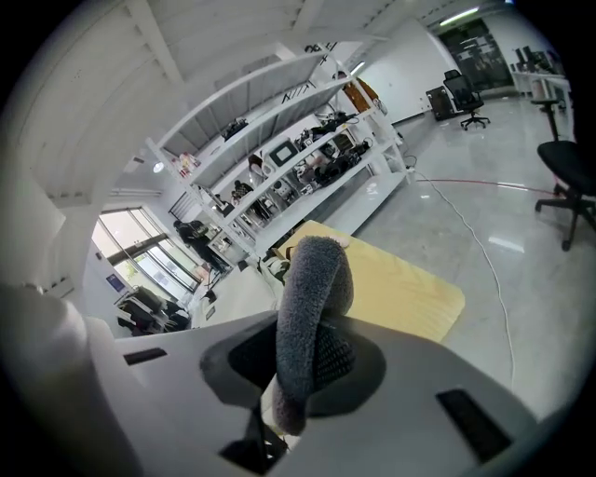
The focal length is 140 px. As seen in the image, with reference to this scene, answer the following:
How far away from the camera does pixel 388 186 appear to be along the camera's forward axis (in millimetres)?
1497

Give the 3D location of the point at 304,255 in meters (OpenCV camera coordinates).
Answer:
(0.004, 0.008, 0.081)

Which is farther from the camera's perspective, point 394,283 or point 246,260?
point 246,260

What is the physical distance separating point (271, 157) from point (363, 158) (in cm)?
96.8

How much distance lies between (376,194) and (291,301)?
1882 millimetres

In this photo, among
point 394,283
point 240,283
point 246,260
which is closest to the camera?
point 394,283

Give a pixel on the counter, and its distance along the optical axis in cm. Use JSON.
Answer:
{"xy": [410, 289], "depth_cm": 16.0}

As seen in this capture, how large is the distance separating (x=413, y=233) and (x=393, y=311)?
4.004 feet

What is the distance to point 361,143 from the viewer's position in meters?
1.476

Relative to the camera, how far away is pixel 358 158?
4.270 ft

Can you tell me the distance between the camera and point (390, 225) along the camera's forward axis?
1226 millimetres

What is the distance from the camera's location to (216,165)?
1.049 m

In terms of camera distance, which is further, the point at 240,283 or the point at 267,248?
the point at 267,248

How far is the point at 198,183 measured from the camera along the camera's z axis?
40.82 inches

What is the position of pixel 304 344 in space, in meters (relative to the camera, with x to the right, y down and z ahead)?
(0.004, 0.056, 0.067)

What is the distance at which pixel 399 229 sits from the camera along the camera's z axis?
1123 millimetres

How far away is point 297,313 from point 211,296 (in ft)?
1.585

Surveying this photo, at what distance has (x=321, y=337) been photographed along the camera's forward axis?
2.81 inches
